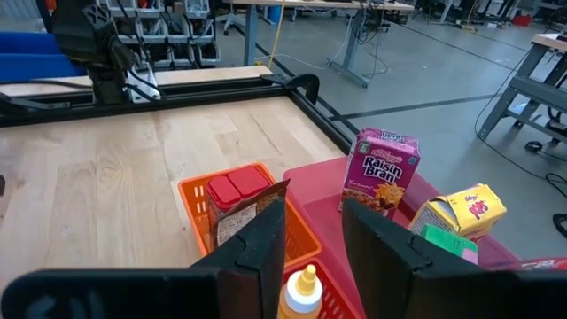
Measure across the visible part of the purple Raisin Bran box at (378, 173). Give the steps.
Physical span ≈ 7.7 cm
Opposite edges: (346, 167), (411, 179)
Span in pixels = sqrt((411 - 346)^2 + (179 - 167)^2) = 66 px
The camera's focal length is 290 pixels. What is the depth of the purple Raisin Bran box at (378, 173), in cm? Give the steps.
Distance from the camera = focal length * physical span / span in pixels = 290 * 7.7 / 66 = 33.8 cm
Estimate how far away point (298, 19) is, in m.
4.822
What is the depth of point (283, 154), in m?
0.499
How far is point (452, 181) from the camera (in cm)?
188.9
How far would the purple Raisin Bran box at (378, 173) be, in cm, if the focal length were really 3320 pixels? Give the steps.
Distance from the camera = focal length * physical span / span in pixels = 3320 * 7.7 / 66 = 387.3 cm
